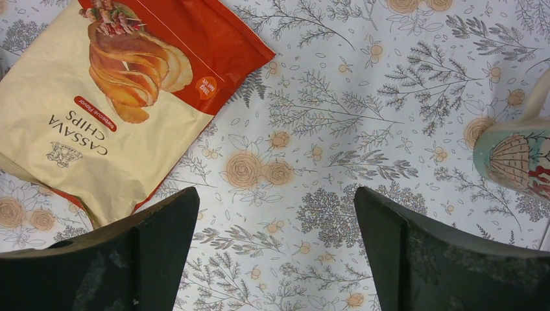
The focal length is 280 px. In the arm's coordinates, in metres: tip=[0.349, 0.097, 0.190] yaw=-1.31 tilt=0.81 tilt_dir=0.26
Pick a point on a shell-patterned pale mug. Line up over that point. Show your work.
Shell-patterned pale mug: pixel (512, 159)
Going straight down, the gripper lands at: (279, 164)
Error right in the image ≈ 0.223 m
Error up in the image ≈ 0.009 m
Image right, in the arm's axes = (cos(yaw), sin(yaw)) = (cos(-1.31), sin(-1.31)) = (0.258, -0.966)
Image up, in the arm's axes = (-sin(yaw), cos(yaw)) = (0.966, 0.258)
Move = error right * image right + error up * image up = 0.223 * (0.258, -0.966) + 0.009 * (0.966, 0.258) = (0.066, -0.213) m
New position = tip + move = (0.349, 0.097) + (0.066, -0.213) = (0.415, -0.116) m
Distance to move = sqrt(0.066^2 + (-0.213)^2) = 0.223 m
Lined up before the move (within 0.02 m)? 0.223 >= 0.02, so no
